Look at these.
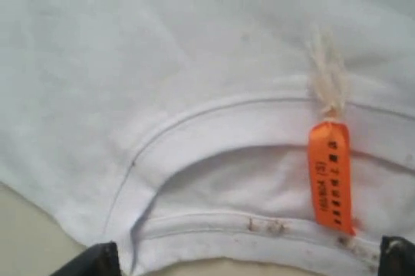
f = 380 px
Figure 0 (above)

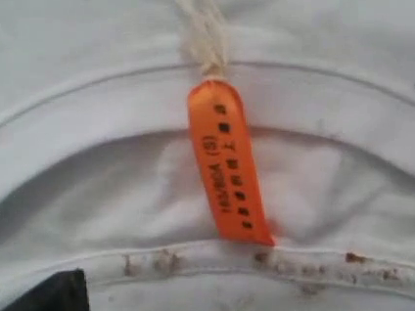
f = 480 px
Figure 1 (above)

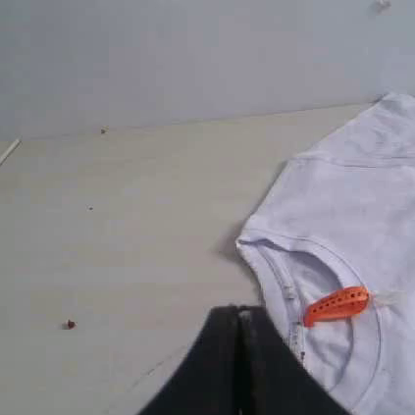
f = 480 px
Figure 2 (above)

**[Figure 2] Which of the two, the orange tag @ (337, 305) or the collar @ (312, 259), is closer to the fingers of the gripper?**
The orange tag.

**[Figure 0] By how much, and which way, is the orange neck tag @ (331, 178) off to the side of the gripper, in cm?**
2.9 cm to the right.

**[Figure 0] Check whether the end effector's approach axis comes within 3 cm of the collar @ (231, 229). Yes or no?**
Yes.

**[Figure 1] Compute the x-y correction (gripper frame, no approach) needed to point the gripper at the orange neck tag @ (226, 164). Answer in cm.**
0.7 cm to the left / 3.2 cm up.

